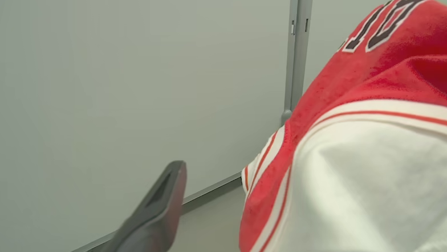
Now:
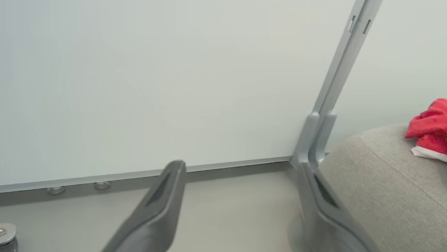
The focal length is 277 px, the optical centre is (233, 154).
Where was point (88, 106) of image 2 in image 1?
[94, 175]
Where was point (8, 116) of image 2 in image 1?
[30, 207]
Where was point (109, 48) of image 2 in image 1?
[98, 123]
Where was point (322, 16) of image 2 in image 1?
[265, 32]
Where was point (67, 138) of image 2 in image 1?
[84, 207]
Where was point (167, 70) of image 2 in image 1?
[151, 122]
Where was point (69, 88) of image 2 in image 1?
[74, 166]
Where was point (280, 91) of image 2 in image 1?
[251, 104]
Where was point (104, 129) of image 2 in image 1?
[113, 189]
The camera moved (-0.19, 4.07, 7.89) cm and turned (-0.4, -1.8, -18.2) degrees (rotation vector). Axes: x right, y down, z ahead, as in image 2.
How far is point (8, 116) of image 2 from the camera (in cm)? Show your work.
Match in image 1: (30, 207)
Lens distortion: too large to triangulate
Depth by eye: about 48.3 cm
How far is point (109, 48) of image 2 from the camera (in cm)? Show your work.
Match in image 1: (98, 123)
Lens distortion: small
Without the rotation = (98, 123) rotated by (0.4, 1.8, 18.2) degrees = (125, 83)
Shift in y = 83 - 48 = 35 px
Pixels from centre = 83 - 154 = -71 px
Depth = (focal length * move down - pixels from centre * move ahead) / shift = (277 * 4.07 - (-71) * 7.89) / 35 = (1127.39 - (-560.19)) / 35 = 1687.58 / 35 = 48.2 cm
